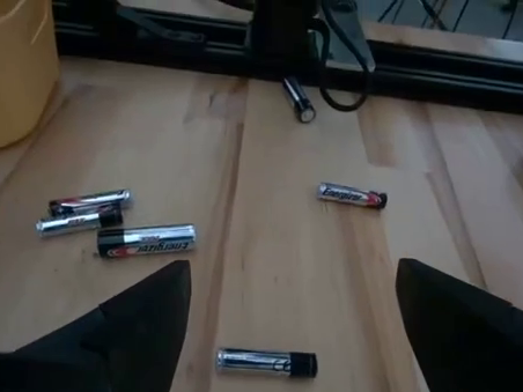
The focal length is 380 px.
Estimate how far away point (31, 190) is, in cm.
22.2
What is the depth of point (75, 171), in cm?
23.5
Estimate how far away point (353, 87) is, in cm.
33.7
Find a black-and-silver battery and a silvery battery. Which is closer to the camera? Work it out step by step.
Black-and-silver battery: at (281, 363), depth ≈ 16.3 cm
Silvery battery: at (82, 204), depth ≈ 20.8 cm
Comparison: 16.3 < 20.8
Closer to the camera: black-and-silver battery
